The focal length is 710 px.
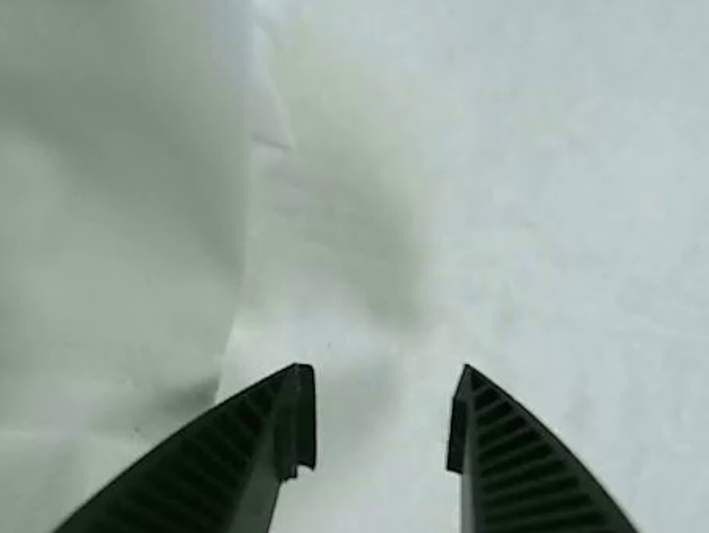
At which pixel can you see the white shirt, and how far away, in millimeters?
[24, 163], 129 millimeters

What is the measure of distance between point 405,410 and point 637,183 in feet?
0.20

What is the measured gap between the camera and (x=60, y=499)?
149 millimetres

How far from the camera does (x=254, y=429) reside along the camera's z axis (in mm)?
114

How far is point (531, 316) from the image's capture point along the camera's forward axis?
137mm

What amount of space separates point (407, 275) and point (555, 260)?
0.090 feet

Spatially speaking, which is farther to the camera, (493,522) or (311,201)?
(311,201)

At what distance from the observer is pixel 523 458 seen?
10.5cm

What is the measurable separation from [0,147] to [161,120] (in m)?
0.03

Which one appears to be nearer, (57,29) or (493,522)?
(493,522)

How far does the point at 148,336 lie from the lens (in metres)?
0.14

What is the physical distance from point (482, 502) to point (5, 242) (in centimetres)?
9.7

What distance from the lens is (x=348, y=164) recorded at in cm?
12.7

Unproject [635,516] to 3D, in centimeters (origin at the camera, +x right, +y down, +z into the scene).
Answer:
(6.0, 5.3, 15.4)

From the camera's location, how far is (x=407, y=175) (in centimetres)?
12.8

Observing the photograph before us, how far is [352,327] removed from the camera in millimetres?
139

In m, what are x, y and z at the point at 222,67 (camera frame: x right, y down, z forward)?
(-0.023, -0.034, 0.123)
